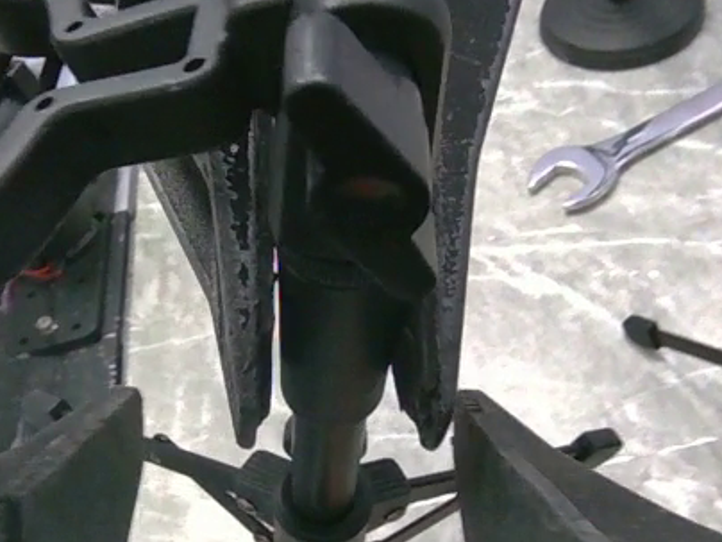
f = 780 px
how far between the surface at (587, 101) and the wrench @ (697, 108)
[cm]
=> approximately 6.9 centimetres
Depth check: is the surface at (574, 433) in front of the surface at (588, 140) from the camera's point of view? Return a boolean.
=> true
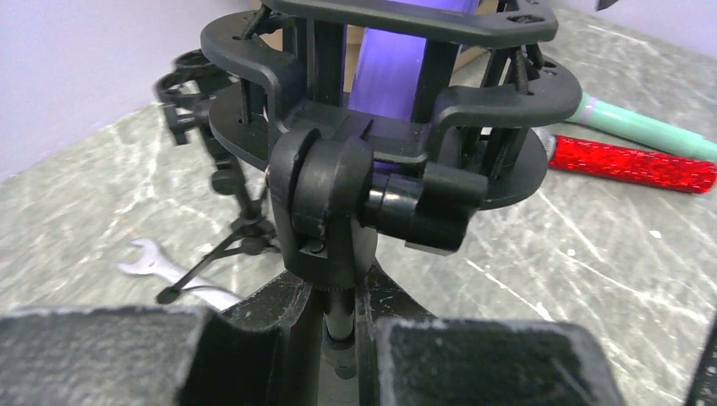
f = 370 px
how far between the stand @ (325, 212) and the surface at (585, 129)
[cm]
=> approximately 55.6 centimetres
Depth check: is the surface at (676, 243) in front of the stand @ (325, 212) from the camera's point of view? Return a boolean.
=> false
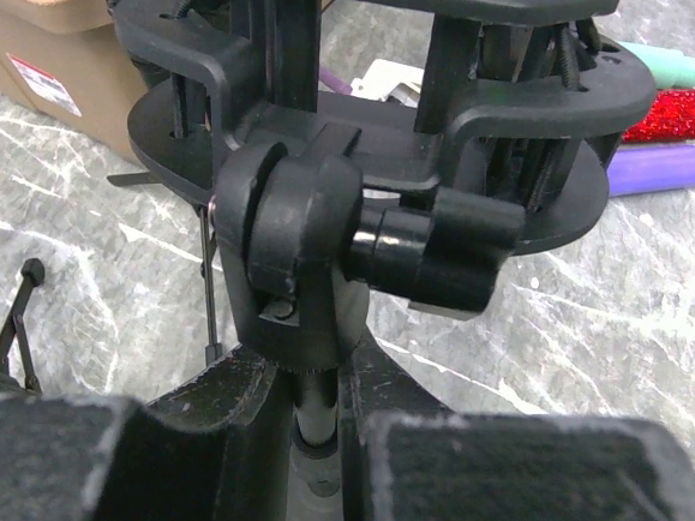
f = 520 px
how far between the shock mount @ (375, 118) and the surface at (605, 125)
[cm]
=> approximately 4.0 centimetres
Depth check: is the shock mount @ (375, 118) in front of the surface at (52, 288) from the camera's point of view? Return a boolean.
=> true
